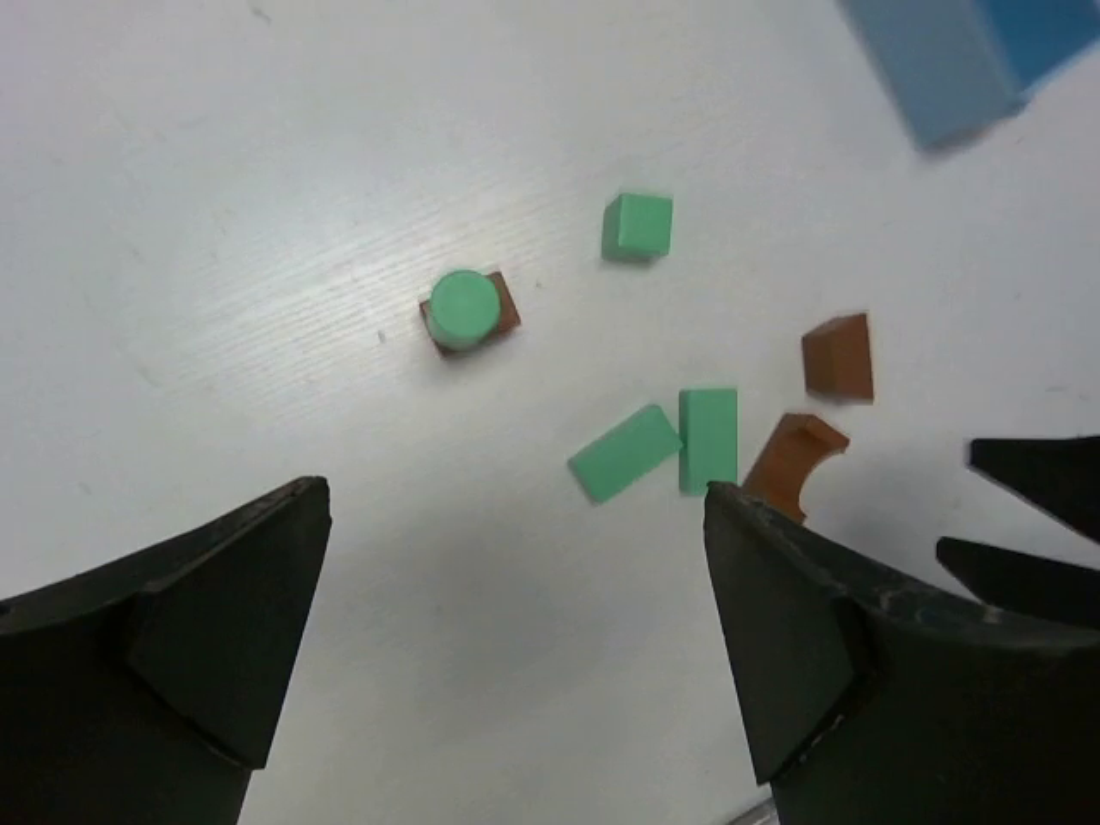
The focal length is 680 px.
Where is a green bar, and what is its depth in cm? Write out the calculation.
Location: (616, 459)
Opposite edges: (582, 484), (669, 423)
Span in pixels = sqrt((669 - 582)^2 + (484 - 423)^2) = 106 px
True span ≈ 5.9 cm
Distance from the camera = focal length * true span / span in pixels = 680 * 5.9 / 106 = 37.8 cm
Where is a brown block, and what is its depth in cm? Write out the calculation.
Location: (834, 348)
Opposite edges: (833, 319), (840, 399)
Span in pixels = sqrt((840 - 833)^2 + (399 - 319)^2) = 80 px
True span ≈ 4.6 cm
Distance from the camera = focal length * true span / span in pixels = 680 * 4.6 / 80 = 39.1 cm
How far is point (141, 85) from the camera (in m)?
0.331
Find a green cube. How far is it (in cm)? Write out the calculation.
Location: (636, 219)
Opposite edges: (603, 225), (670, 229)
Span in pixels = sqrt((670 - 603)^2 + (229 - 225)^2) = 67 px
True span ≈ 3.6 cm
Distance from the camera = focal length * true span / span in pixels = 680 * 3.6 / 67 = 36.5 cm
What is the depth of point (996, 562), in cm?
27.7
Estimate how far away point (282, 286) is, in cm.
34.8
